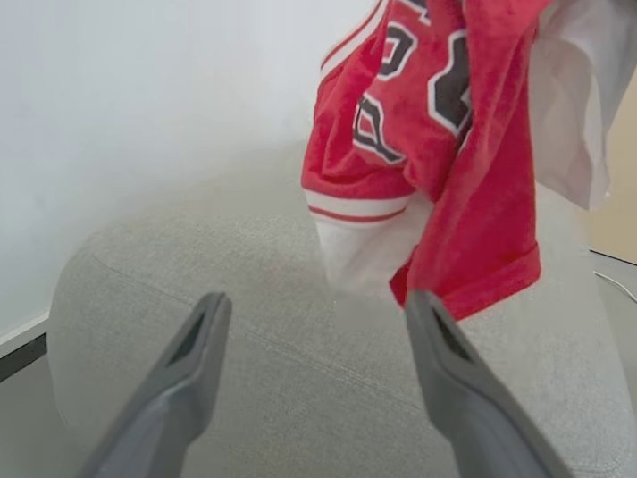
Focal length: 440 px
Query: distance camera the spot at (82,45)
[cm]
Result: 58.4 cm
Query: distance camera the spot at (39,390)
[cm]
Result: 61.8 cm
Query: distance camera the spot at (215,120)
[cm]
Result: 90.7 cm
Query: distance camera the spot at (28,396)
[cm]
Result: 60.7 cm
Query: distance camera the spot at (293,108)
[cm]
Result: 119.8 cm
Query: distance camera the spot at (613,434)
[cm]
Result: 31.9 cm
